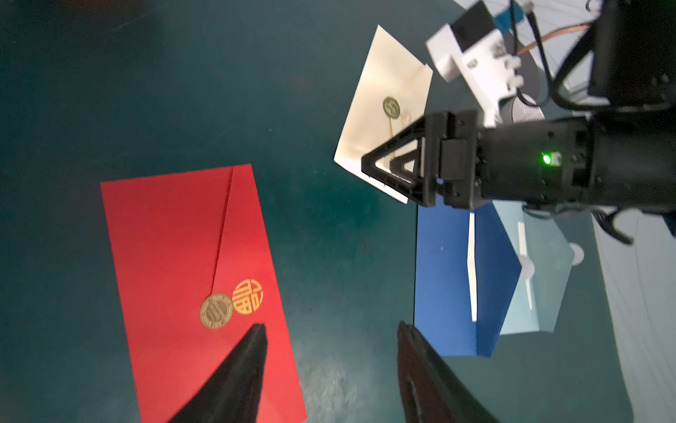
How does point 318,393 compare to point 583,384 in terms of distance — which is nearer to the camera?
point 318,393

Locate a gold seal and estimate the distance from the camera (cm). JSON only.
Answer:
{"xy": [216, 310], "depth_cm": 19.4}

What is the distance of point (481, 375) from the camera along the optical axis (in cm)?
30.5

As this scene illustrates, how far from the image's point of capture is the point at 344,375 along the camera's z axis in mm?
230

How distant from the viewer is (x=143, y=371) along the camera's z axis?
6.64 inches

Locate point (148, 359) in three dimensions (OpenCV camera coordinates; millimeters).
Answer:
(-134, 105, 171)

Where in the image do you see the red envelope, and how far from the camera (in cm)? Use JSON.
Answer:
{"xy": [175, 256], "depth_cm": 18.9}

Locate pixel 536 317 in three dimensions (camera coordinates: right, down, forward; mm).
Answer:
(317, 166, 370)

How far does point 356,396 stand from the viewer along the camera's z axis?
0.231m

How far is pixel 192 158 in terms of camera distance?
20.7cm

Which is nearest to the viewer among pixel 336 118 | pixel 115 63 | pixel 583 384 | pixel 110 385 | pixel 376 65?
pixel 110 385

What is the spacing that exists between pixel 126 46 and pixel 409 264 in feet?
1.122

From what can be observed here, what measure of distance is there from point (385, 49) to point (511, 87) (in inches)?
8.22

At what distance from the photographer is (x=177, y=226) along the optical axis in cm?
19.3

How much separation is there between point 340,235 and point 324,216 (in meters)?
0.027

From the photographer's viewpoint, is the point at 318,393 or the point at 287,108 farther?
the point at 287,108

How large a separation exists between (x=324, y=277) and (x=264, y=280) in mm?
59

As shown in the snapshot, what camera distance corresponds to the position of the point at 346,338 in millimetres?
237

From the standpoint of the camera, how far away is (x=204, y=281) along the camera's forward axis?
19.4 cm

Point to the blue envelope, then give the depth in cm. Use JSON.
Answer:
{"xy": [442, 278], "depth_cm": 30.6}
